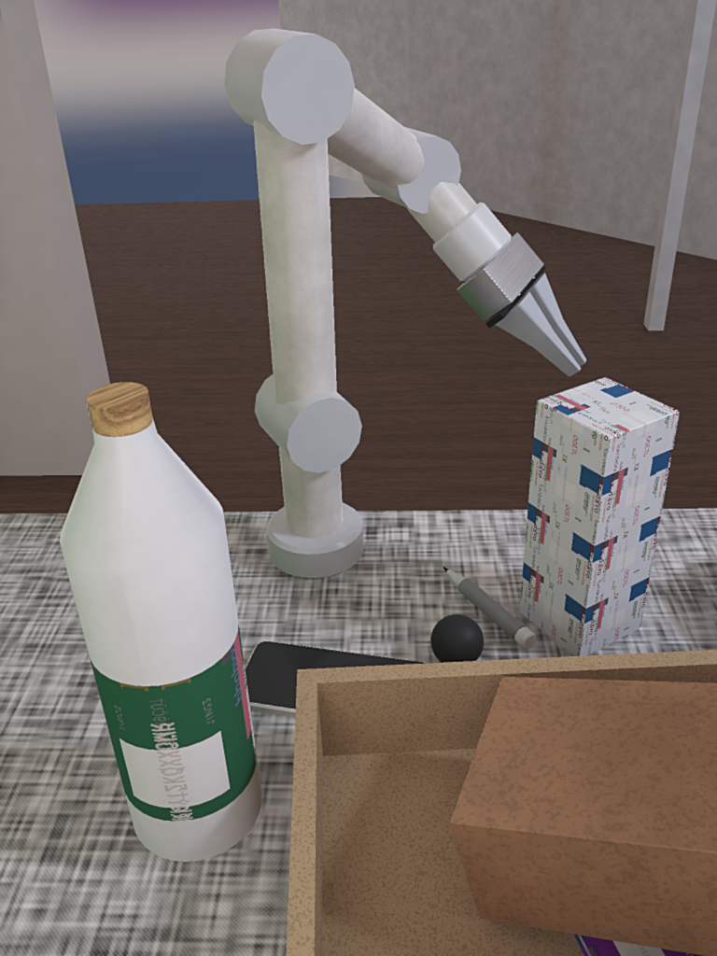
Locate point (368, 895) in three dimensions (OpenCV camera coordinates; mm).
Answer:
(6, 256, 527)

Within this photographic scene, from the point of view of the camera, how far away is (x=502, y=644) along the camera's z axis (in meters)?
0.718

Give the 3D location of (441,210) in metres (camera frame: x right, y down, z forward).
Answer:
(0.079, -0.257, 0.827)

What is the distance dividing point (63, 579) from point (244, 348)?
224.3 cm

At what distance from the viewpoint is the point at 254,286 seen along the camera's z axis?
11.658 feet

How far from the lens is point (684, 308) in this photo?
3177 mm

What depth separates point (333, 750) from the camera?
617mm

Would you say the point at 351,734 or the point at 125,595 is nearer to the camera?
the point at 125,595

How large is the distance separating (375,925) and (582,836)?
14.9 cm

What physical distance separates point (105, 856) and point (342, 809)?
0.156 meters

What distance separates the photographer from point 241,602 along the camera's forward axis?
2.545 feet

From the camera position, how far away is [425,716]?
0.603 m

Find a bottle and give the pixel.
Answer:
(162, 633)

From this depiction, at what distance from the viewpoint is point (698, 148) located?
3.535m

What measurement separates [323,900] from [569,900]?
5.92 inches

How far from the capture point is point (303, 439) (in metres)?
0.725

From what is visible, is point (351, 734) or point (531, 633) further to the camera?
point (531, 633)

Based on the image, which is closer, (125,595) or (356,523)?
(125,595)

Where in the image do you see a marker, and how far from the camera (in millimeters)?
(493,610), 736 millimeters
